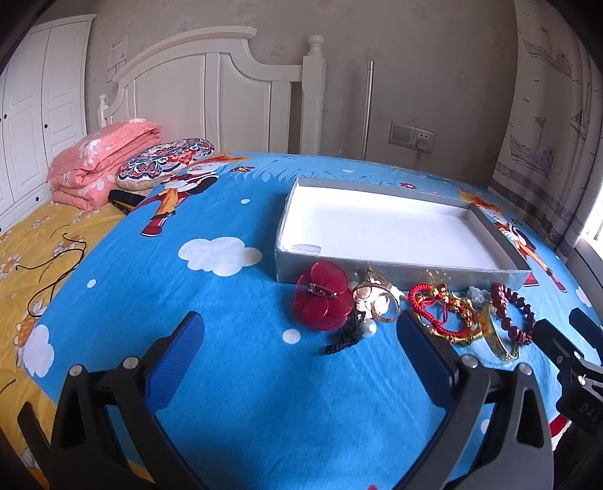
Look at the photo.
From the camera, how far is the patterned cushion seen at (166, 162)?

~57.3 centimeters

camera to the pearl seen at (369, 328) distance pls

~15.0 centimeters

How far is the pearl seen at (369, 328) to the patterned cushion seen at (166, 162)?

~68.8 centimeters

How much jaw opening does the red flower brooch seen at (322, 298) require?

~4.3 centimeters

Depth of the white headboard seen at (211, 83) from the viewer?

~75.9 centimeters

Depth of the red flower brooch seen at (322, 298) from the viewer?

~15.3 centimeters

